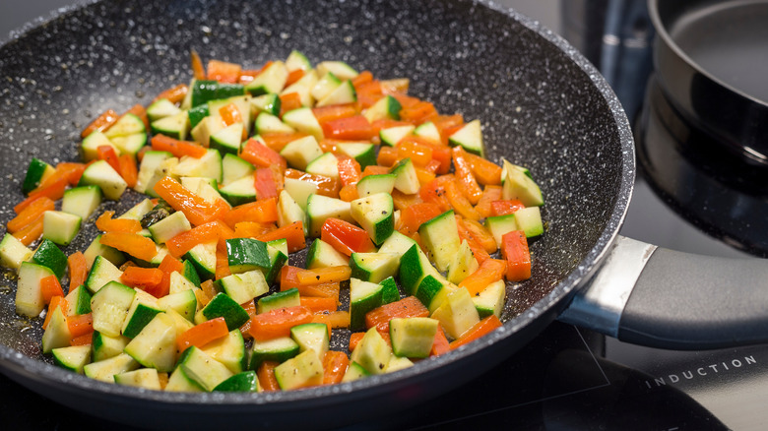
### Please tell me how long the carrot piece at column 189, row 202 is. No need to be exact.
Somewhere around 29 mm.

### Not the length, the width: how wide is the carrot piece at column 189, row 202? No need to be exact.
Looks like 9 mm.

### What depth does the camera see the carrot piece at column 189, row 202 at? No need to be exact.
The camera is 414 mm from the carrot piece at column 189, row 202.

### Let's figure out how wide the diced zucchini at column 441, row 238 is. No need to be exact.
The diced zucchini at column 441, row 238: about 14 mm.

